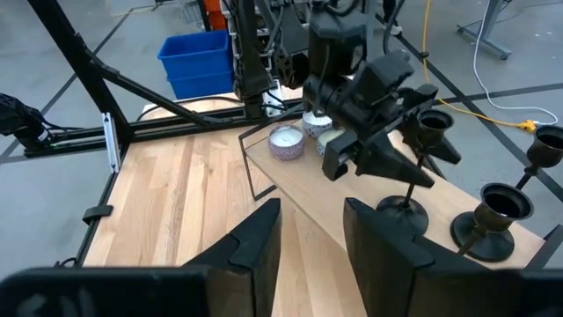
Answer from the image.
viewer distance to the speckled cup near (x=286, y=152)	0.470 m
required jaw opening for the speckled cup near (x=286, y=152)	0.058 m
